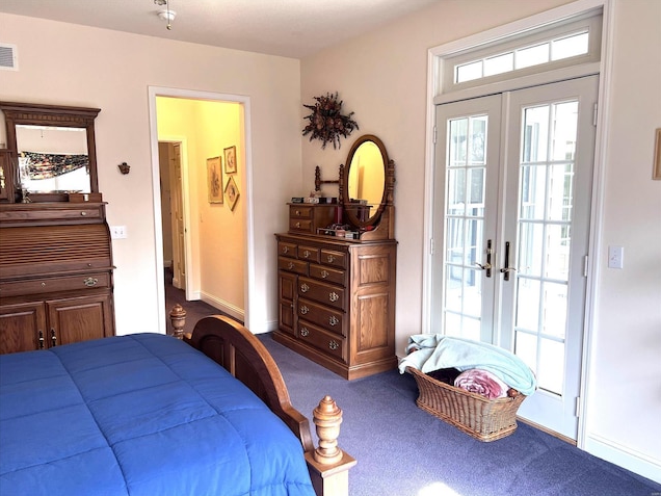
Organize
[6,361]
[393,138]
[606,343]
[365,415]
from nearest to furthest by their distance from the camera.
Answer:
1. [6,361]
2. [606,343]
3. [365,415]
4. [393,138]

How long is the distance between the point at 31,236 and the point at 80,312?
617 millimetres

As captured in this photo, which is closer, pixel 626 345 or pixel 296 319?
pixel 626 345

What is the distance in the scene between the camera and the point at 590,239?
259 cm

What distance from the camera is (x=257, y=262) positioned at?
4.79 m

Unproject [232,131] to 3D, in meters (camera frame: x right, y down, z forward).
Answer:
(-1.06, -1.26, 5.23)

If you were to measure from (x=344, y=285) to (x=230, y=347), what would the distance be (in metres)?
1.66

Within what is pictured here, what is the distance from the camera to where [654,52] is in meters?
2.29

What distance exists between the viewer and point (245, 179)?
465 centimetres

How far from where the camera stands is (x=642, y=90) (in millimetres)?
2347

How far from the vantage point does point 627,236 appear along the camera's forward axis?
2448 millimetres

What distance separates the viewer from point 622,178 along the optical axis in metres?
2.45

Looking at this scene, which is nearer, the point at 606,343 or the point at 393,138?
the point at 606,343

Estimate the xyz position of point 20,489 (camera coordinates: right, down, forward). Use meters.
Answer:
(-0.77, 0.60, 1.20)

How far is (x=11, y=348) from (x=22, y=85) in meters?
1.91

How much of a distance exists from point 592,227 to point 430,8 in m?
1.90

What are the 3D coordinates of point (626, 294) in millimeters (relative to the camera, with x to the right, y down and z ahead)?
(1506, 238, 2466)

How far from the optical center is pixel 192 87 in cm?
427

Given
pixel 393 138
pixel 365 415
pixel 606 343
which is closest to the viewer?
pixel 606 343

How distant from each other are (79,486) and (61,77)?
136 inches

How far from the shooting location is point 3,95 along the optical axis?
3.54 m

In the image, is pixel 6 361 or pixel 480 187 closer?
pixel 6 361

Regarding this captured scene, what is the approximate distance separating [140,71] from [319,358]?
281cm
